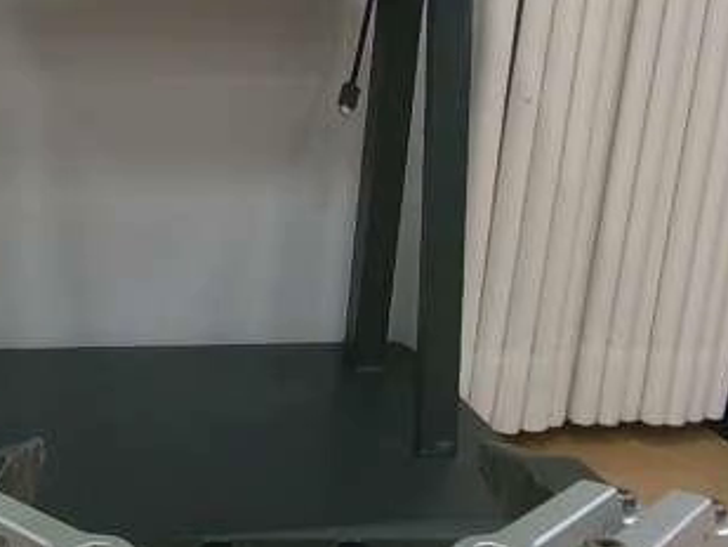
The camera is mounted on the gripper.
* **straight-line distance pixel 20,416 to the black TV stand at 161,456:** 16.0 cm
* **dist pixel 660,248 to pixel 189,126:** 57.6 cm
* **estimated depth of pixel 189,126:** 108.5 cm
